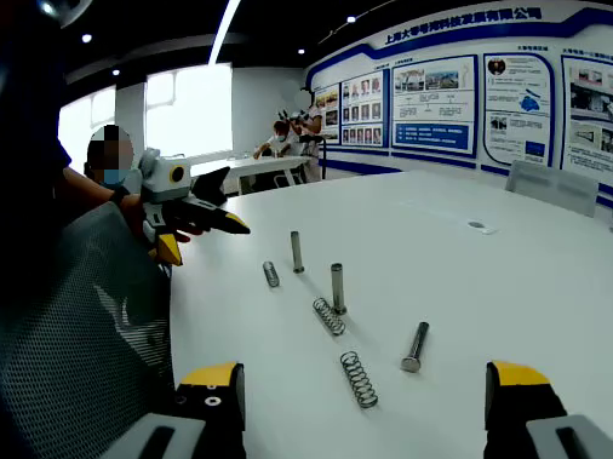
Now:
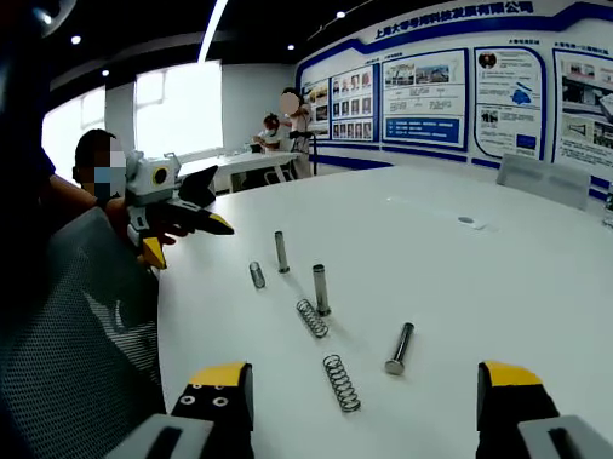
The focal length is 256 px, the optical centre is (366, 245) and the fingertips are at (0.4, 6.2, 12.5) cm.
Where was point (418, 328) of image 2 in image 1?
[432, 327]
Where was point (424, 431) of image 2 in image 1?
[439, 428]
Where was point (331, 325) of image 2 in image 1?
[348, 323]
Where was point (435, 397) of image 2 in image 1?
[449, 395]
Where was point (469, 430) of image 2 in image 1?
[476, 429]
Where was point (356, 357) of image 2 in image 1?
[373, 355]
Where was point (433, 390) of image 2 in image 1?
[447, 387]
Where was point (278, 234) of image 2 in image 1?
[293, 234]
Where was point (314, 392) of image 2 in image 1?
[330, 389]
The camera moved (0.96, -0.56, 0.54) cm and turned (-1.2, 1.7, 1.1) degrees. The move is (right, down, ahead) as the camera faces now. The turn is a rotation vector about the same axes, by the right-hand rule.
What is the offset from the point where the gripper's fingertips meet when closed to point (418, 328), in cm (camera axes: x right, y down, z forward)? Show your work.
Same point in image 1: (432, 327)
Lens distortion: small
Corrected for the turn = (432, 327) rotated by (1.2, -1.7, -1.1) degrees = (425, 319)
Shift in y = 319 - 328 = -9 px, too small to triangulate
Estimated depth ≈ 24.8 cm
Right of the camera ≈ 5.3 cm
Down from the camera ≈ 8.4 cm
Offset = (right, down, depth) - fingertips = (5.3, 8.4, 24.8) - (0.4, 6.2, 12.5) = (4.9, 2.2, 12.3) cm
Is that point where the fingertips would close? no
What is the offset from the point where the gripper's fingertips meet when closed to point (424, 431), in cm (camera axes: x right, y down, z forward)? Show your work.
Same point in image 1: (439, 428)
Lens distortion: too large to triangulate
Estimated depth ≈ 14.5 cm
Right of the camera ≈ 4.2 cm
Down from the camera ≈ 13.4 cm
Offset = (right, down, depth) - fingertips = (4.2, 13.4, 14.5) - (0.4, 6.2, 12.5) = (3.8, 7.2, 2.0) cm
Is that point where the fingertips would close? no
